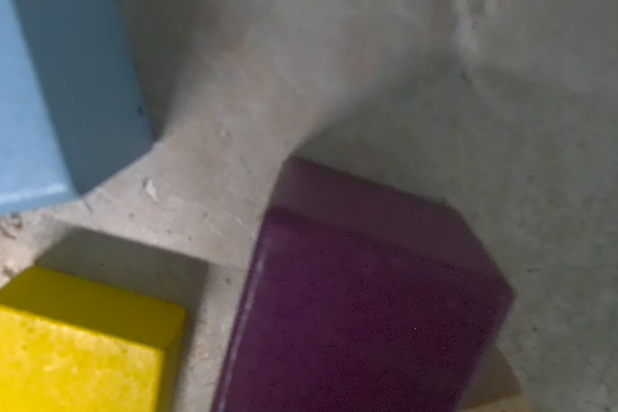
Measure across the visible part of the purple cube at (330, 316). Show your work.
Real span ≈ 2.8 cm
Edges: (245, 288), (480, 366)
Span in the image = √((480 - 245)² + (366 - 288)²) = 248 px
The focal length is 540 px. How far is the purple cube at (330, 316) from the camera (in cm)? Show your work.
Depth = focal length × real span / span in the image = 540 × 2.8 / 248 = 6.1 cm
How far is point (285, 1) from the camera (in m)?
0.077
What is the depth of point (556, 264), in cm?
8.7
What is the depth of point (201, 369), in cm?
10.2
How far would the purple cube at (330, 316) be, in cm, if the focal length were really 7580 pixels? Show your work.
Depth = focal length × real span / span in the image = 7580 × 2.8 / 248 = 85.6 cm
